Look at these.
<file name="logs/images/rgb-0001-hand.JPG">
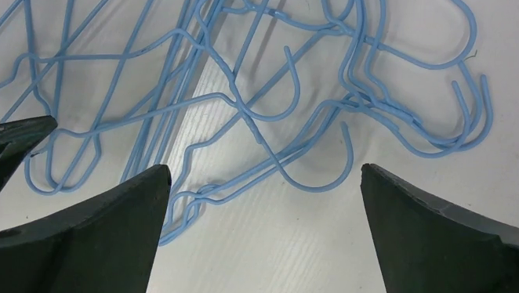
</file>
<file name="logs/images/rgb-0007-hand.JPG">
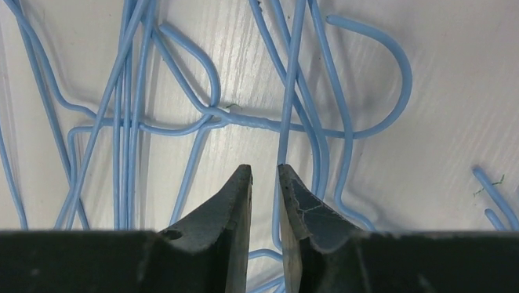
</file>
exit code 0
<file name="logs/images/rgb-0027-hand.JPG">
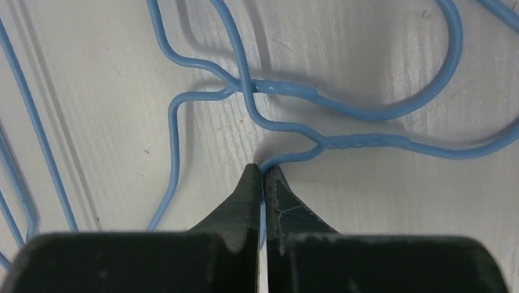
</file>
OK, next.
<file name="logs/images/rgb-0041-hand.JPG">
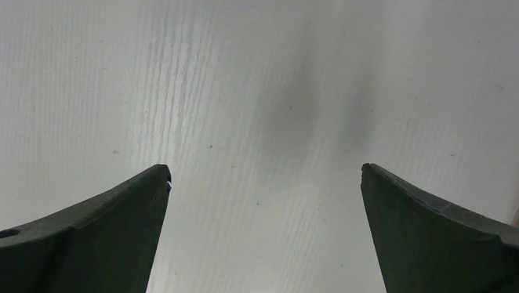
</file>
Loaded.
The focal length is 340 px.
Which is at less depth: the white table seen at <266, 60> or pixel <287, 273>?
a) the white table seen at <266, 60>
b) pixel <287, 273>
a)
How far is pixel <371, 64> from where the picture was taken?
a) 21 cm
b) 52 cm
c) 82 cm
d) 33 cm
a)
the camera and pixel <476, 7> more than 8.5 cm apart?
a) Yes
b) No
a)
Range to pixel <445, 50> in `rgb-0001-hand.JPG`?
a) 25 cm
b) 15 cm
a)
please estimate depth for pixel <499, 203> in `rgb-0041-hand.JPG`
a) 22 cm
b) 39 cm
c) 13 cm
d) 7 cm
a)
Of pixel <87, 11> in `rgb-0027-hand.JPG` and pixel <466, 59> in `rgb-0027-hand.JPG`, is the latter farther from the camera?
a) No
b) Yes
a)
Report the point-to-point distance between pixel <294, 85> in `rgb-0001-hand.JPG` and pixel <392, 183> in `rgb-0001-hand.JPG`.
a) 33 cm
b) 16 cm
b)
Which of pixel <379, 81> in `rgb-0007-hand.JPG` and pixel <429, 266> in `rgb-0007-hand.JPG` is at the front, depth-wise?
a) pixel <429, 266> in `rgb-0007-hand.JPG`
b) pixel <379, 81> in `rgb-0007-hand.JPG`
a)
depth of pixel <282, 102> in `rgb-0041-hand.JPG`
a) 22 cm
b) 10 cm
a)
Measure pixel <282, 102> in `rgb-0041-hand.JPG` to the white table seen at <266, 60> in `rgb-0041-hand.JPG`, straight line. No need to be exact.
3 cm.
